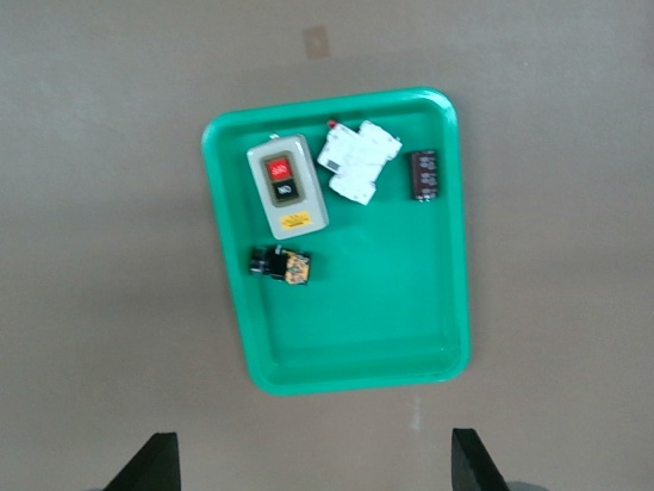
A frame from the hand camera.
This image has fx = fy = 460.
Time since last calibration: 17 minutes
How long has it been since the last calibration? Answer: 17 minutes
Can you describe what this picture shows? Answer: A green tray on a plain brownish-grey surface holds a grey switch box with red and black buttons, a white electrical part, a dark cylindrical component and a small black part, with two dark gripper fingers at the bottom edge.
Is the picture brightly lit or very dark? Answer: Fairly bright, with even lighting
I need to know if the green tray near column 367, row 319 is closer than 40cm to the camera. Write 1 for yes and 0 for no. Answer: 0
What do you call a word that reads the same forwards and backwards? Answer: It is called a palindrome.
Say which is nearer to the lens: pixel column 130, row 375 or pixel column 450, row 196. Answer: pixel column 450, row 196
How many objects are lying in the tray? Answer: There are four objects in the tray.
How far off is pixel column 450, row 196 from the green tray near column 367, row 319? Report lengths in centimetres. A rough figure will do. Number only. Answer: 18
Of the two, pixel column 293, row 156 and pixel column 423, row 470, which is closest to the camera? Answer: pixel column 293, row 156
